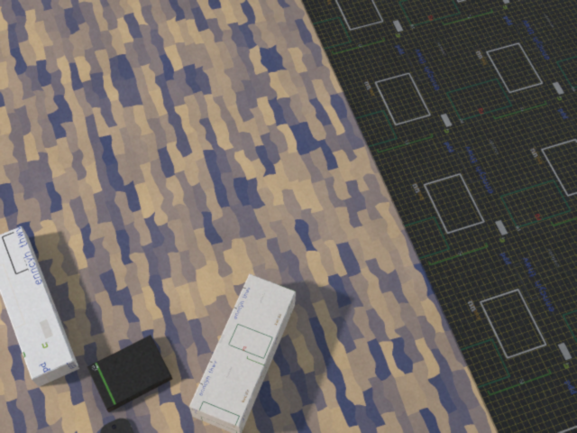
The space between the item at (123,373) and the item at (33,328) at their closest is 0.008 metres.
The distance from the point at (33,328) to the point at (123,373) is 0.082 metres.
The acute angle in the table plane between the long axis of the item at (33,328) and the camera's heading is 29 deg.
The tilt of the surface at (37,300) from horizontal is 0 deg.
